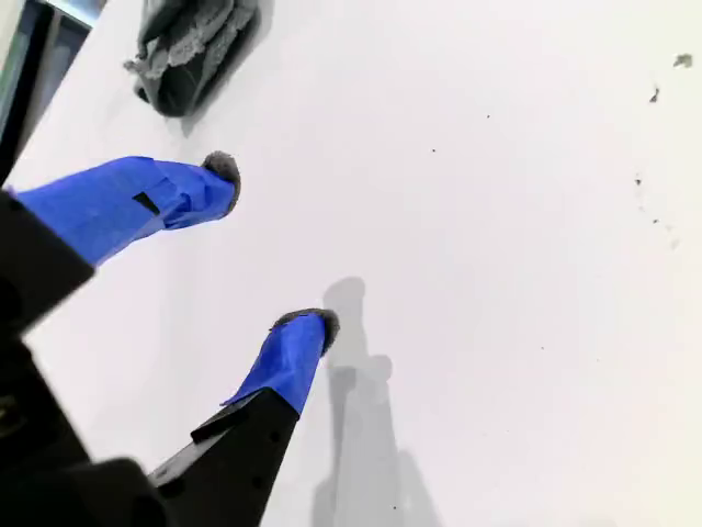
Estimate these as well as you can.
From the camera, how far is the point at (592, 344) in m?
Approx. 0.111 meters.
Give the depth of the point at (637, 267) relative to the camera. Use m.
Approx. 0.109 meters.
